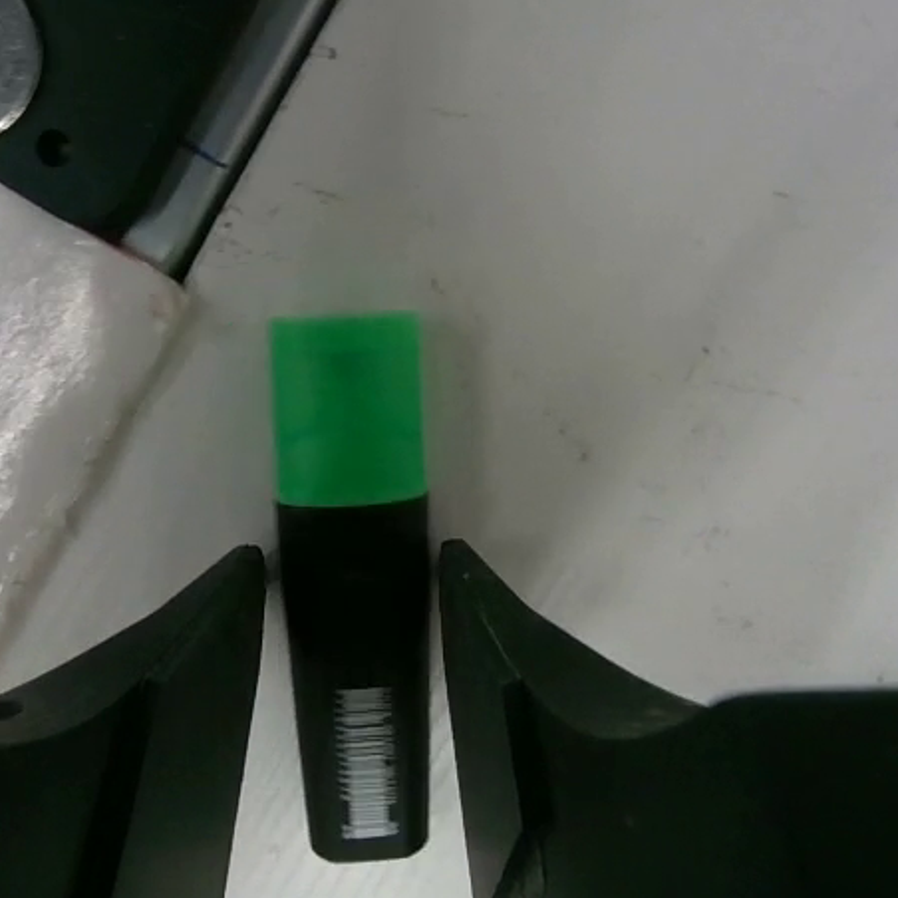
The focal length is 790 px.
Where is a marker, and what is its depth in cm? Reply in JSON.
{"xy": [346, 372], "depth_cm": 12.9}
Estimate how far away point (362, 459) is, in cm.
13.2
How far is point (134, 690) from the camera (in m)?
0.080
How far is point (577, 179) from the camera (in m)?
0.137
